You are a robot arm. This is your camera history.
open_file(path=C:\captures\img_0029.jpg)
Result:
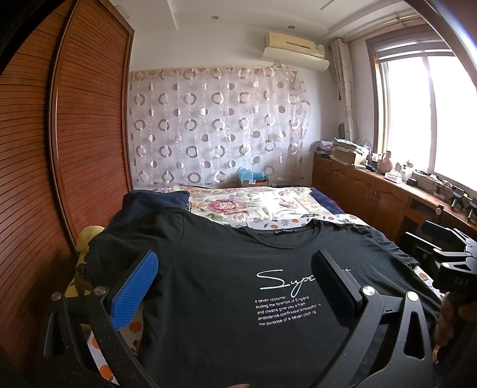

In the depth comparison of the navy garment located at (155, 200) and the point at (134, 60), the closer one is the navy garment located at (155, 200).
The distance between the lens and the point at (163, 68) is 1.60 meters.
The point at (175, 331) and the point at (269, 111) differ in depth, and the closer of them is the point at (175, 331).
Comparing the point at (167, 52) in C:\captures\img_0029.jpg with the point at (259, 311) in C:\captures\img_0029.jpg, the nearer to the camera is the point at (259, 311) in C:\captures\img_0029.jpg.
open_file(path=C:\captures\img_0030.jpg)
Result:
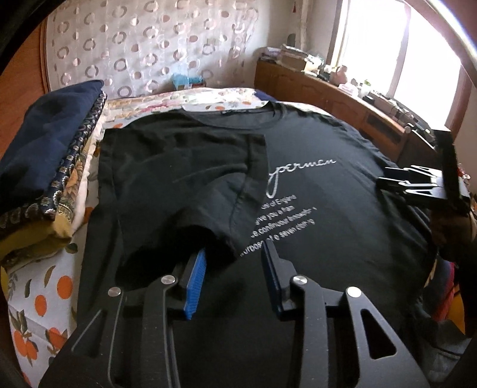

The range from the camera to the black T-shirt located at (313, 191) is 0.19 meters.
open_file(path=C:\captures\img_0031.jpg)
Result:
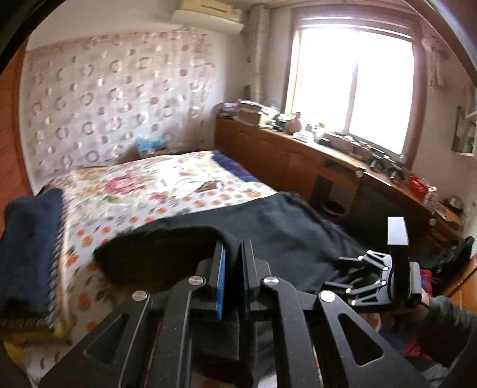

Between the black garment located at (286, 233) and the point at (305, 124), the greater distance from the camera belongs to the point at (305, 124).
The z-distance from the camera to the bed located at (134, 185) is 0.96 meters.
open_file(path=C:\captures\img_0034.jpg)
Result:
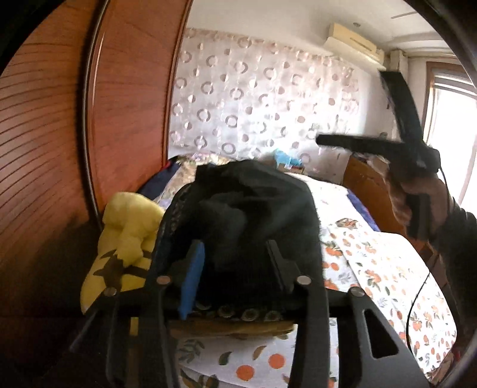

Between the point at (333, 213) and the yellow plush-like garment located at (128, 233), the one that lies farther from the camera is the point at (333, 213).
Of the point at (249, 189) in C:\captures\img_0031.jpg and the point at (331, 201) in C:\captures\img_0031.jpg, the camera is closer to the point at (249, 189) in C:\captures\img_0031.jpg.
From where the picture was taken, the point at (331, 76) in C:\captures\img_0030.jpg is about 1.30 meters away.
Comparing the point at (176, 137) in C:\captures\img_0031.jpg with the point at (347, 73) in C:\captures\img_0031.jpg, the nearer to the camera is the point at (347, 73) in C:\captures\img_0031.jpg.
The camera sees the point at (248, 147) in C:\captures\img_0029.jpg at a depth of 2.08 meters.
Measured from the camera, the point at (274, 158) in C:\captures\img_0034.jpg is 2.01 meters away.
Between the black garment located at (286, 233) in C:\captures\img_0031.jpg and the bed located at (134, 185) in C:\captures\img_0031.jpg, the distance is 0.93 meters.
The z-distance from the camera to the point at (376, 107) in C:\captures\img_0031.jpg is 1.10 meters.
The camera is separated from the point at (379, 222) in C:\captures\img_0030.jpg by 0.17 meters.
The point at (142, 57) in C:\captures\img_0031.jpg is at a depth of 1.25 meters.
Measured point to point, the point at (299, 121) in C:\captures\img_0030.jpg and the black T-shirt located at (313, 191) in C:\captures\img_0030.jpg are 0.21 meters apart.
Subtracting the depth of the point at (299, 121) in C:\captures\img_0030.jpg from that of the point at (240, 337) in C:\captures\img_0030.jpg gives -0.24 meters.
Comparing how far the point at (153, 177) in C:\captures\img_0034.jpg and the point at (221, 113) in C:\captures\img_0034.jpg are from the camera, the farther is the point at (221, 113) in C:\captures\img_0034.jpg.
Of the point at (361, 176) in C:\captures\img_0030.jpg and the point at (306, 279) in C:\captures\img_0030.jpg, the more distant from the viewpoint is the point at (361, 176) in C:\captures\img_0030.jpg.
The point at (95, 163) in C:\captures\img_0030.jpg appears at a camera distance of 0.18 meters.
